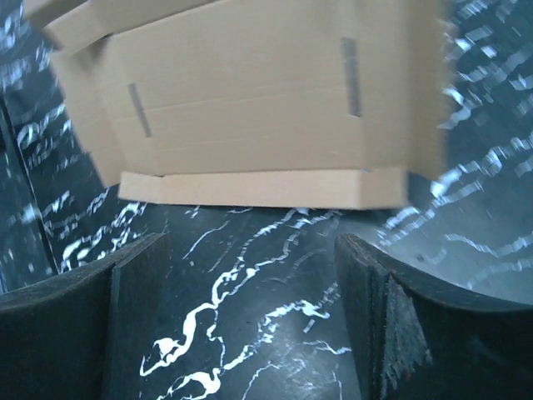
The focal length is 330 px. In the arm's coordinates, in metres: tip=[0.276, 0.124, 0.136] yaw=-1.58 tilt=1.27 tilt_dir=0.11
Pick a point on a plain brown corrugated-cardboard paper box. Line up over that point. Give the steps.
Plain brown corrugated-cardboard paper box: pixel (276, 103)
Where the gripper would land: (305, 278)
Offset right in the image ≈ -0.001 m
Offset up in the image ≈ 0.116 m
Image right, in the arm's axes = (cos(yaw), sin(yaw)) = (cos(-1.58), sin(-1.58)) = (-0.009, -1.000)
Image up, in the arm's axes = (-sin(yaw), cos(yaw)) = (1.000, -0.009)
Move = offset right · image right + offset up · image up = -0.001 · (-0.009, -1.000) + 0.116 · (1.000, -0.009) = (0.116, 0.000) m
New position = tip + move = (0.276, 0.124) + (0.116, 0.000) = (0.392, 0.124) m
Distance to move = √(0.116² + 0.000²) = 0.116 m
Lined up before the move (within 0.02 m)? 0.116 ≥ 0.02, so no
